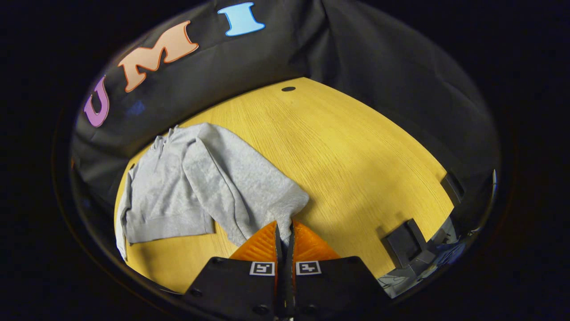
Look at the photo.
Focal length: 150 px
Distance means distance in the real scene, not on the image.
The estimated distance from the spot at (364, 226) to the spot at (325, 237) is 6.0 cm.
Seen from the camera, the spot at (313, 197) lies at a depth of 21.2 cm.
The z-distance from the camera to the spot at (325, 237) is 16.6 cm.
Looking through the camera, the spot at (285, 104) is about 42.6 cm away.
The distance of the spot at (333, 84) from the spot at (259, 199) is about 80.8 cm.
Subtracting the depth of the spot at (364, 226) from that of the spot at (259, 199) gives 5.5 cm.
